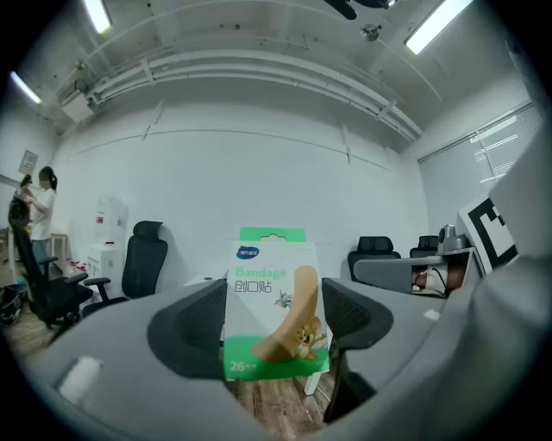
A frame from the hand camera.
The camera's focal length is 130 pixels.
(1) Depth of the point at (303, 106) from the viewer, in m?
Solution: 1.44m
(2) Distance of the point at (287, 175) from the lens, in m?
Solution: 1.23m
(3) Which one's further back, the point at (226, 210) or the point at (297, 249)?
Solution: The point at (226, 210)
